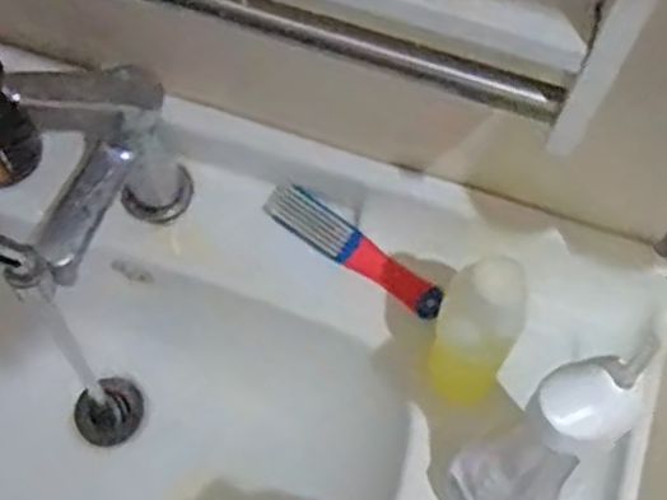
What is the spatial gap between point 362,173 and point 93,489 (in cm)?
33.7

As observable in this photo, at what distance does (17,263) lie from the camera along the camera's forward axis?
0.513 m

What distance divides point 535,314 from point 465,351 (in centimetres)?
10.0

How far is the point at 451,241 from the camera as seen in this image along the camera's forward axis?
65.1 cm

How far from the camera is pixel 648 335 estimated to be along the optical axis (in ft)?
2.056

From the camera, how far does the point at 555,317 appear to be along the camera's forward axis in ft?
2.097

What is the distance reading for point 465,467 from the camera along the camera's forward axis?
1.912ft

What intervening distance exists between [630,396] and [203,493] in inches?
15.97

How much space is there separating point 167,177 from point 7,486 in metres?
0.284

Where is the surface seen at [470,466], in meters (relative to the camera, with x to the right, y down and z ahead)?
(0.092, 0.144, 0.580)

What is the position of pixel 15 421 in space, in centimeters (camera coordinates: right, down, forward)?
(-25.9, 14.1, 72.1)

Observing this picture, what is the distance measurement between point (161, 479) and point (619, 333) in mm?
382

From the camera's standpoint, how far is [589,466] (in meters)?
0.589

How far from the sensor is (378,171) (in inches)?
25.97

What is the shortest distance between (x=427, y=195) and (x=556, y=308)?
0.126 meters

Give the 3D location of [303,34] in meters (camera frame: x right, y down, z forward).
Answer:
(-0.015, -0.108, 0.438)

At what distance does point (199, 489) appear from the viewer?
2.326 feet

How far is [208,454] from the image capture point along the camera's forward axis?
726mm
